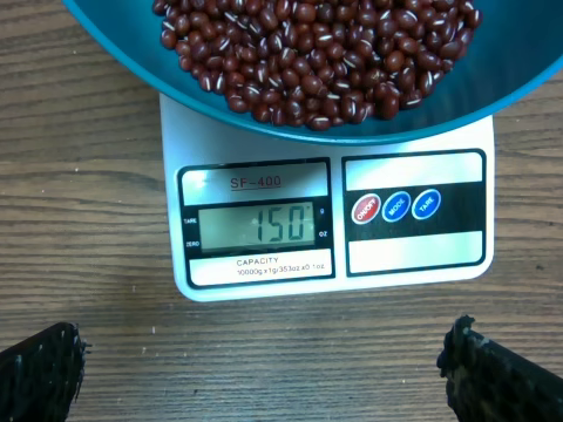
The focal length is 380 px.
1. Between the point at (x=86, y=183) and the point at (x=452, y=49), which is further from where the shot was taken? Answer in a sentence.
Of the point at (x=452, y=49) and the point at (x=86, y=183), the one with the larger depth is the point at (x=86, y=183).
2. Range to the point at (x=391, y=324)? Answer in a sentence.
The estimated depth of the point at (x=391, y=324) from the camera is 19.6 centimetres.
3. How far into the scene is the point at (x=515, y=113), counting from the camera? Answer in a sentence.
Along the camera's viewing axis, the point at (x=515, y=113) is 20.5 centimetres out.
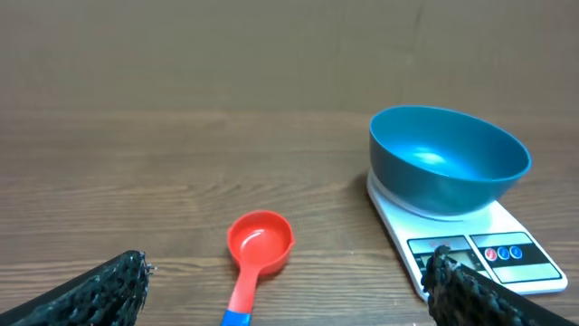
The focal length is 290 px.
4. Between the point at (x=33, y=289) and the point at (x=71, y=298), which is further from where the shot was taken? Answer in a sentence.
Of the point at (x=71, y=298) and the point at (x=33, y=289), the one with the larger depth is the point at (x=33, y=289).
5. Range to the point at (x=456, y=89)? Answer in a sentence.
The estimated depth of the point at (x=456, y=89) from the camera is 62.5 centimetres.
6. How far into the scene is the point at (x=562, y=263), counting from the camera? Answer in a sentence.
Along the camera's viewing axis, the point at (x=562, y=263) is 31.8 centimetres out.
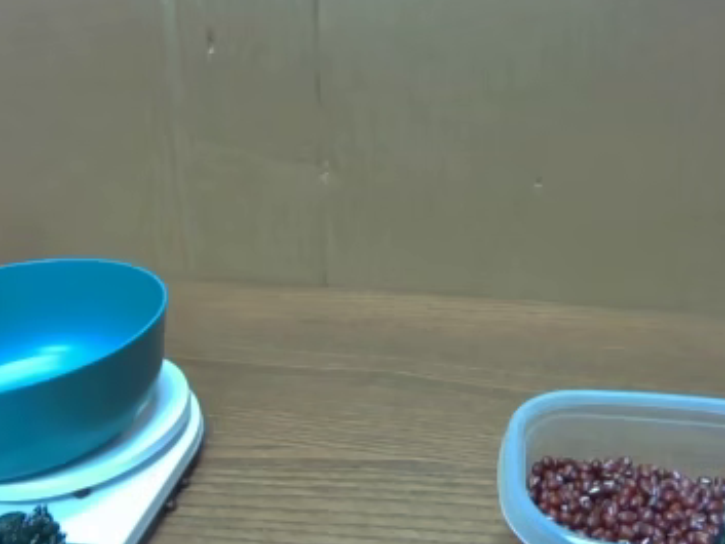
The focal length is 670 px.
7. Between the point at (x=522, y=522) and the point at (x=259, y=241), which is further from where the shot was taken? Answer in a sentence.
Of the point at (x=259, y=241) and the point at (x=522, y=522), the one with the larger depth is the point at (x=259, y=241).
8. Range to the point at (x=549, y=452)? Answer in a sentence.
The estimated depth of the point at (x=549, y=452) from the camera is 33.2 centimetres.
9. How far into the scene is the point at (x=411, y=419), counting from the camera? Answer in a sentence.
Along the camera's viewing axis, the point at (x=411, y=419) is 44.4 centimetres out.
